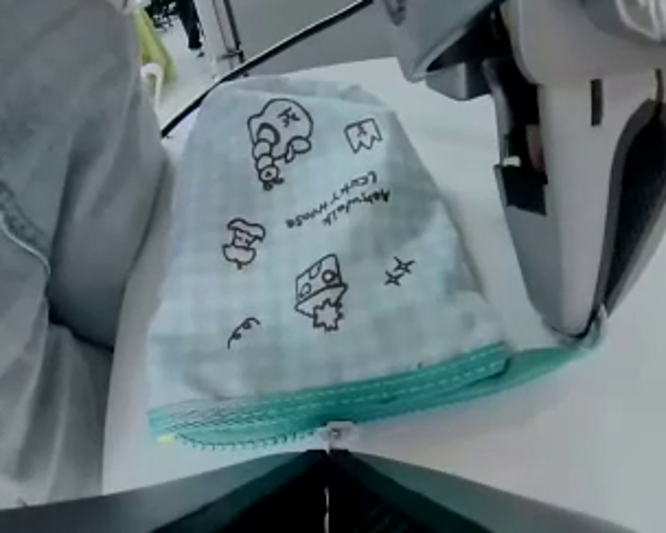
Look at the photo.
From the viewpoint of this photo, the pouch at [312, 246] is 14 cm away.
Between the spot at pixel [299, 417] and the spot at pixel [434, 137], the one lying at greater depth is the spot at pixel [434, 137].
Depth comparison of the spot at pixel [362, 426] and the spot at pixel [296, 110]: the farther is the spot at pixel [296, 110].
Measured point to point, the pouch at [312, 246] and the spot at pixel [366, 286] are 3 cm apart.
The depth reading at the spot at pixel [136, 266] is 18 cm.
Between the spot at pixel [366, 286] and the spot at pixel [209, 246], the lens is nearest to the spot at pixel [366, 286].
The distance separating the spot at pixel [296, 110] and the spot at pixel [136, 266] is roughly 13 cm.
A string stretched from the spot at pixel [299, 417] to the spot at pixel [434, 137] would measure 21 cm.
